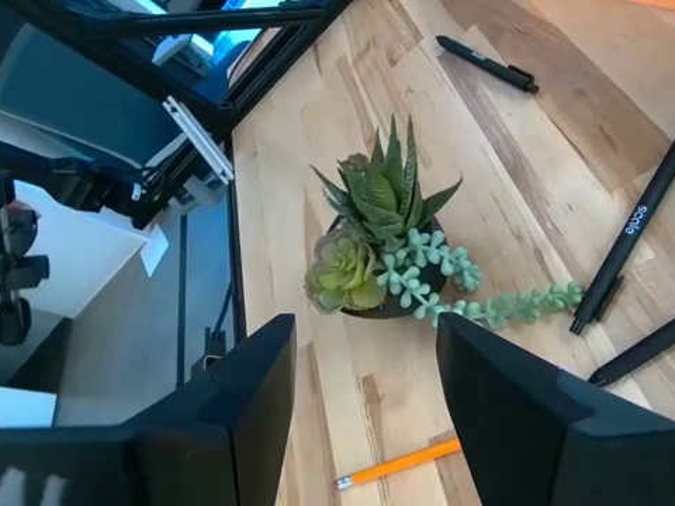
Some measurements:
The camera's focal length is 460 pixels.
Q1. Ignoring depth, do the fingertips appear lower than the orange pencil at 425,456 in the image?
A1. No.

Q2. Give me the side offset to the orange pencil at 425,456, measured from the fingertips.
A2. Close to 5 centimeters right.

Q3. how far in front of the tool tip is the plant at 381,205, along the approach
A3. The plant at 381,205: 19 centimeters.

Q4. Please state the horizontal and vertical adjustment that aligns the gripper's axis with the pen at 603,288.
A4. Go 15 centimeters right and 6 centimeters down.

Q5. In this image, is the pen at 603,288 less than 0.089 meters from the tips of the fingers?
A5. no

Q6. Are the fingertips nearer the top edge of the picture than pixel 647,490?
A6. Yes.

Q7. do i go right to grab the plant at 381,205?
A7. yes

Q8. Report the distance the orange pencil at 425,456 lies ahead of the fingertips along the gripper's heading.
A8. 14 centimeters forward.

